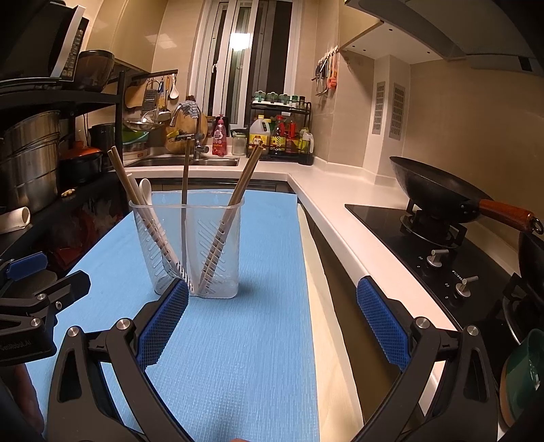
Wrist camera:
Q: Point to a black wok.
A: (439, 190)
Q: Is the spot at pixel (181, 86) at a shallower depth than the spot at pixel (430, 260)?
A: No
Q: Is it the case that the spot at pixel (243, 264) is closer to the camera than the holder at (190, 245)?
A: No
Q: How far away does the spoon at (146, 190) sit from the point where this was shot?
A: 25 cm
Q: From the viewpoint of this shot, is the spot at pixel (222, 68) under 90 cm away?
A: No
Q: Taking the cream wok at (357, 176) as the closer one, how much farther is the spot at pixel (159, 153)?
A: I can't spot any cream wok.
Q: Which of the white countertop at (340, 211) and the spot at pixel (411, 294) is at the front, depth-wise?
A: The spot at pixel (411, 294)
